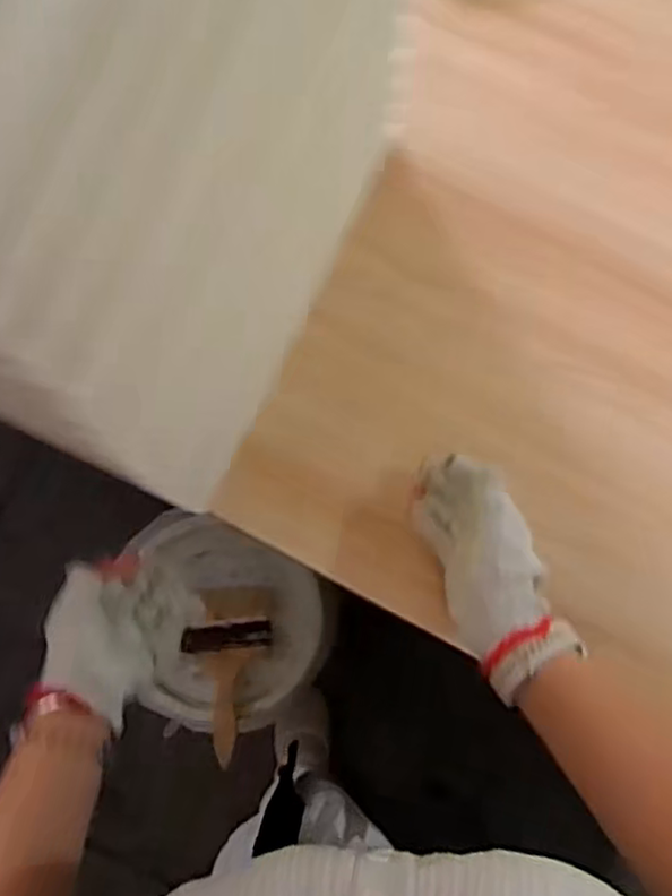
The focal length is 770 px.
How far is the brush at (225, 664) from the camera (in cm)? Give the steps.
Edges: (269, 592), (214, 753)
Actual span parallel to the image plane ~ 20.0 cm
Apparent span = sqrt((269 - 214)**2 + (753 - 592)**2) = 170 px
Depth = focal length * actual span / apparent span = 770 * 20.0 / 170 = 90.6 cm
